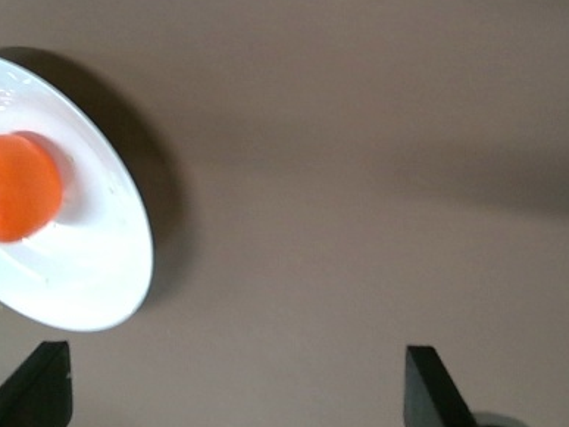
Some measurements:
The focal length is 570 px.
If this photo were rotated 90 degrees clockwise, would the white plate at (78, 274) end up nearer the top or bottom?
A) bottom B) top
B
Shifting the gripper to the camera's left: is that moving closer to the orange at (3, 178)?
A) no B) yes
B
